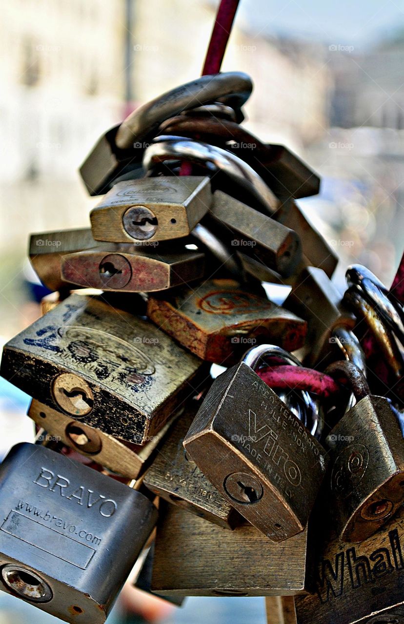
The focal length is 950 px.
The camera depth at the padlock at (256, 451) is 23.0cm.
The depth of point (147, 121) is 29.5cm.
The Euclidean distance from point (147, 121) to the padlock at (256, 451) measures 11.8cm.
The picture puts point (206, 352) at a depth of 27.3cm.
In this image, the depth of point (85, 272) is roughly 27.8cm.
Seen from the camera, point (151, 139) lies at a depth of 30.6cm.
